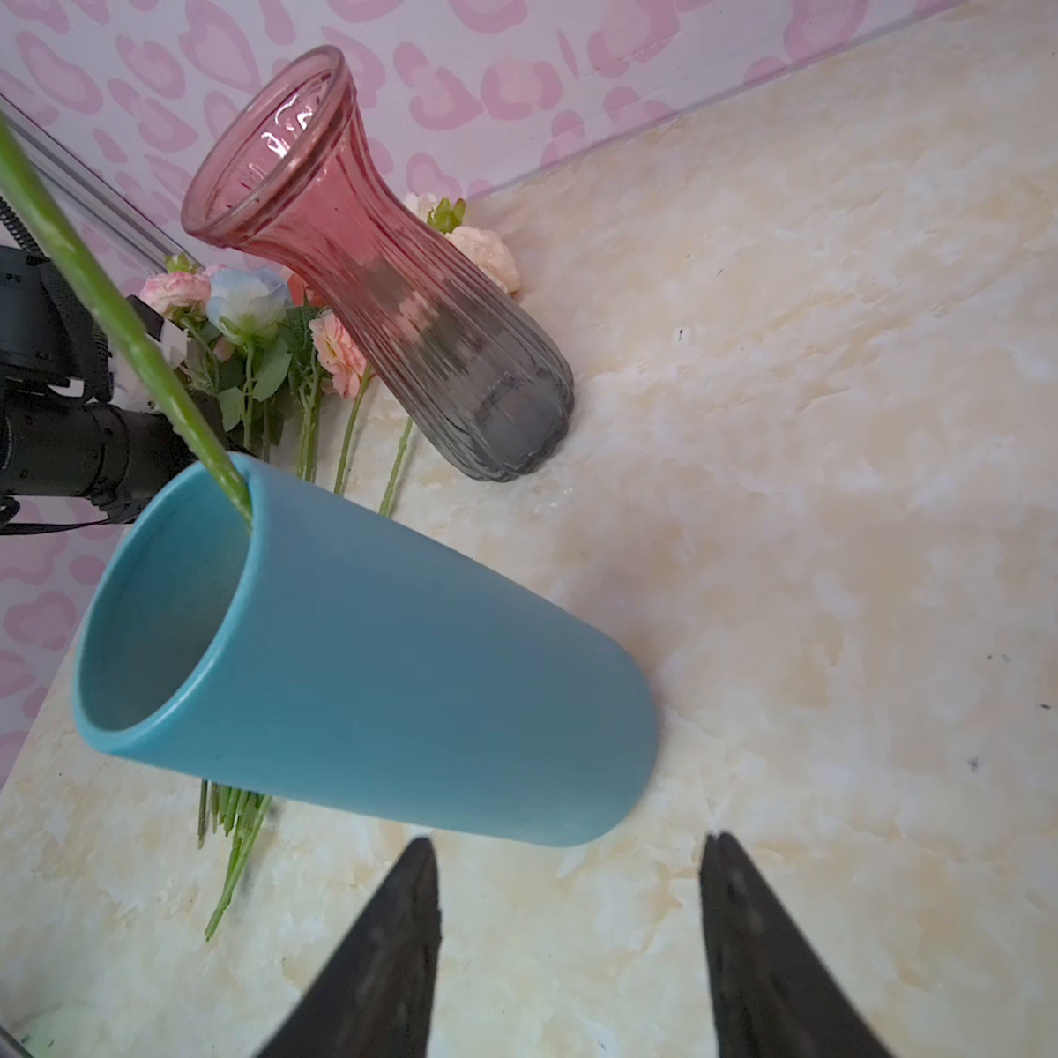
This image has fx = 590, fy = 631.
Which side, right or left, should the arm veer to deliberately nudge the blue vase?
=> Left.
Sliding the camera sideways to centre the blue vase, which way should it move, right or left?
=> Left.
